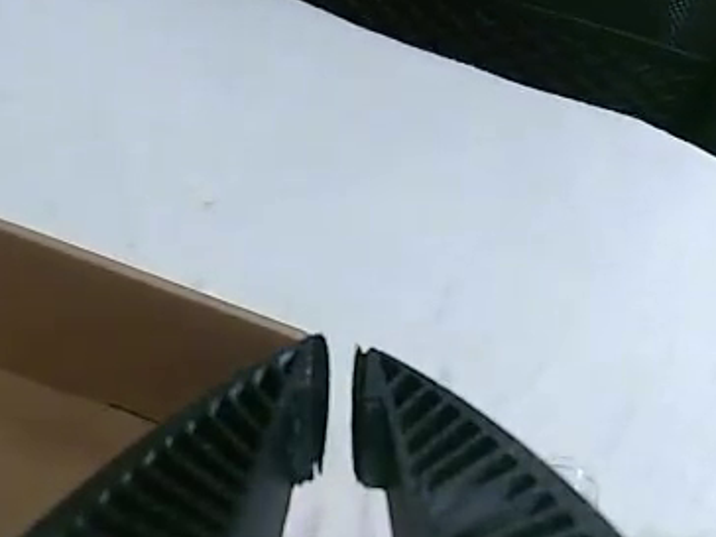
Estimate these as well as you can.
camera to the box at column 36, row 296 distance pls The depth is 225 mm.
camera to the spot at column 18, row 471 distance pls The depth is 229 mm.
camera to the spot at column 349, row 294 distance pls The depth is 299 mm.
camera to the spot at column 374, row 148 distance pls The depth is 365 mm.
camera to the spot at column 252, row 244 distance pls The depth is 307 mm.
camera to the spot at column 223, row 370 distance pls The depth is 223 mm.
